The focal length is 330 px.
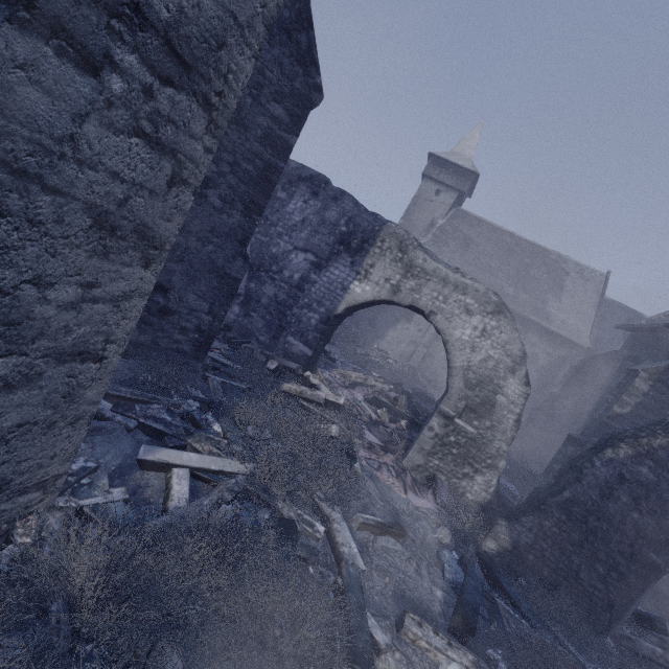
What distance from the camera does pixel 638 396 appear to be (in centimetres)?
1055

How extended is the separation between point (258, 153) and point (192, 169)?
3451 mm

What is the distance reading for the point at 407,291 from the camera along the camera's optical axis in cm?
693

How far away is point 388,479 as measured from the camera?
6.03 meters

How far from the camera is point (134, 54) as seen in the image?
145 cm

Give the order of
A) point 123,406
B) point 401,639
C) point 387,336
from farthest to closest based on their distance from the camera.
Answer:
point 387,336
point 123,406
point 401,639

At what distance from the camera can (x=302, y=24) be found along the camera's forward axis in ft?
15.1

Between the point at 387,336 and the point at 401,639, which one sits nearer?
the point at 401,639

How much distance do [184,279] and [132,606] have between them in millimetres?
4151

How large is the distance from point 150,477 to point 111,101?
3201 mm

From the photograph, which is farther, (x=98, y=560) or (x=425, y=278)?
(x=425, y=278)

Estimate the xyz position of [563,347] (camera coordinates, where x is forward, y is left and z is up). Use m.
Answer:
(22.31, -15.30, -0.87)

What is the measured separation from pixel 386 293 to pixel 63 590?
245 inches

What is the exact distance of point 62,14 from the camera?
1202 millimetres

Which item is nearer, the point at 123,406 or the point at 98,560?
the point at 98,560

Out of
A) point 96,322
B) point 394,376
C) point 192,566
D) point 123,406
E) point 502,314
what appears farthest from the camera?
point 394,376

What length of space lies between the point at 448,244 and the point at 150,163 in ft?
87.0

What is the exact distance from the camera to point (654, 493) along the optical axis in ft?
14.9

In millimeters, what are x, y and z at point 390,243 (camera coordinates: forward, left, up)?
(7113, -1189, 1945)

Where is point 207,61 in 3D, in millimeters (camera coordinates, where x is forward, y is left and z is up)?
(1743, 662, 1424)

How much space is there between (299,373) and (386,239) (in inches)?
136

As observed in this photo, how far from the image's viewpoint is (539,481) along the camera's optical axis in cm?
1112

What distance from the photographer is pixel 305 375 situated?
7781mm
